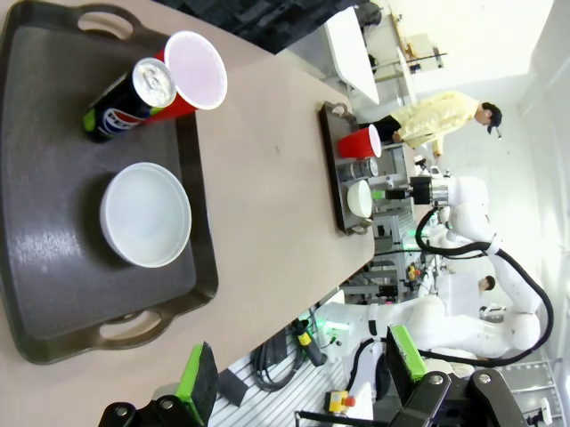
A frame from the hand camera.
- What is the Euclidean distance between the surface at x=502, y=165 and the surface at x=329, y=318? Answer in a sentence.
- Measured point to point, the surface at x=502, y=165 and the surface at x=329, y=318 are 4218 mm apart.
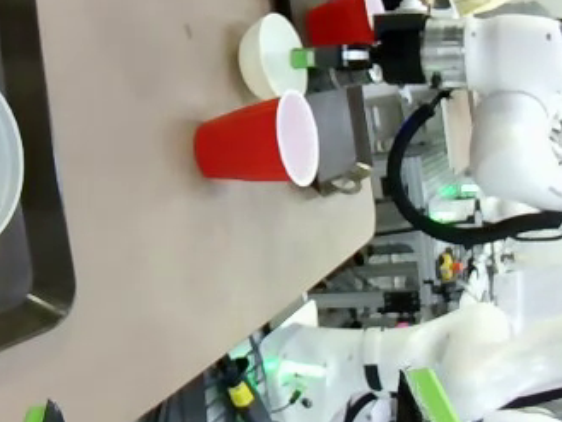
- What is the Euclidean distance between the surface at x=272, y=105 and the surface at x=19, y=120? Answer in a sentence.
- Measured point to point, the surface at x=272, y=105 and the surface at x=19, y=120 are 276 mm apart.
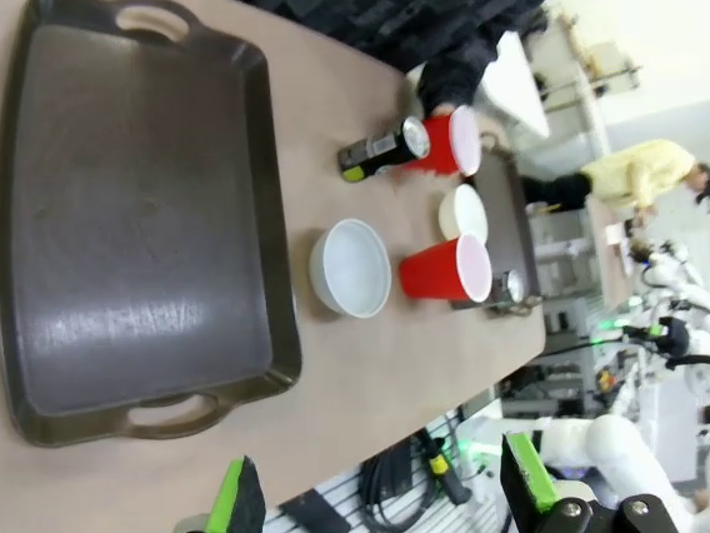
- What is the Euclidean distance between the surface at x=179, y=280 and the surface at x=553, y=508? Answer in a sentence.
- Measured point to point, the surface at x=179, y=280 and the surface at x=553, y=508 are 381 mm apart.
